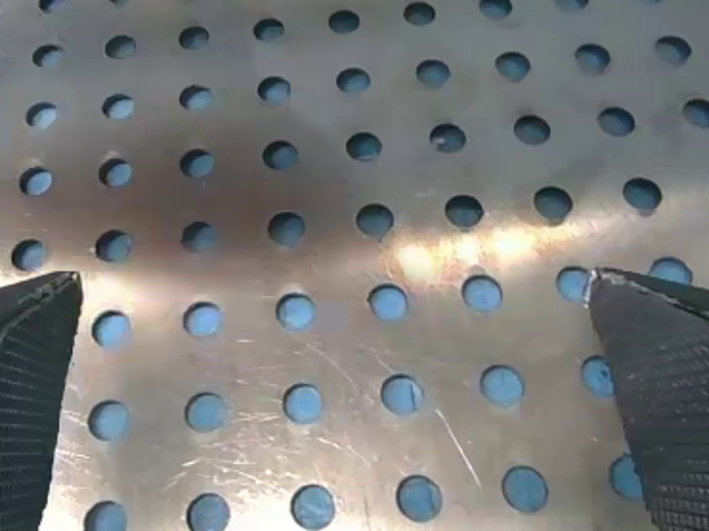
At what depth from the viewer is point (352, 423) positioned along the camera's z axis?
0.130 metres

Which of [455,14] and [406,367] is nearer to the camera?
[406,367]

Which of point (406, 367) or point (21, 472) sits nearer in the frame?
point (21, 472)

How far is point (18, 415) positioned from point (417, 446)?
7.1cm

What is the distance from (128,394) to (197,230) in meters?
0.035

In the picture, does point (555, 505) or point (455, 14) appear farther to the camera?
point (455, 14)

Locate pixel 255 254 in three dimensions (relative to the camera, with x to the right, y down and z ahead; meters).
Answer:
(-0.019, -0.002, 0.143)

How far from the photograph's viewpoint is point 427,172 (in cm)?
15.2

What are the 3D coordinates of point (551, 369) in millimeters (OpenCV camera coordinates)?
(33, 17, 135)

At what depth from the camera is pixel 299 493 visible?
125 millimetres

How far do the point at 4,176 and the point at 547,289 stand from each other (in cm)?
11.0

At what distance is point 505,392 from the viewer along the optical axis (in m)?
0.134

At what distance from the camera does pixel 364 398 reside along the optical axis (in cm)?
13.2

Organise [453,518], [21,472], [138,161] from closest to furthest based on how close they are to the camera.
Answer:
[21,472] < [453,518] < [138,161]

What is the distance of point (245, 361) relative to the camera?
133 millimetres

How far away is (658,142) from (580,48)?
0.027 metres

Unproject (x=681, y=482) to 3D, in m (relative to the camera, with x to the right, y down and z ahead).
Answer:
(0.035, 0.024, 0.090)

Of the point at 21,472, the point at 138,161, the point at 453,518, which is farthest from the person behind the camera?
the point at 138,161

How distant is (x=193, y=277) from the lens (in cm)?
14.1

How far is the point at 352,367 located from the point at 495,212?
4.2 centimetres

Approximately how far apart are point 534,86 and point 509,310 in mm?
52

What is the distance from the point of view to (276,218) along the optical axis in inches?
5.81

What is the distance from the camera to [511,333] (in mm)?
138
